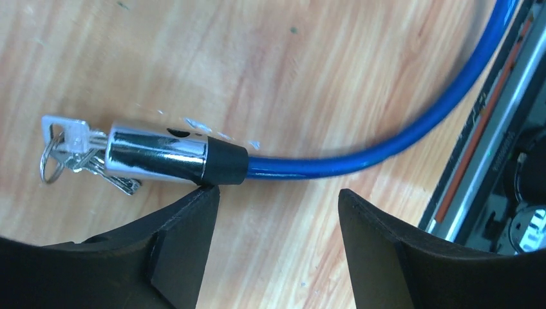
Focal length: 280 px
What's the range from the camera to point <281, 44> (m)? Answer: 0.148 metres
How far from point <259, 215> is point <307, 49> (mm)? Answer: 99 millimetres
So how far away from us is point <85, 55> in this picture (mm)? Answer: 120 millimetres
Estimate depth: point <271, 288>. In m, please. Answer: 0.180 metres
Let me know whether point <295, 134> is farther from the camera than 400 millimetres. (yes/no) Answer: no
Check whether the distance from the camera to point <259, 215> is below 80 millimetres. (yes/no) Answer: no
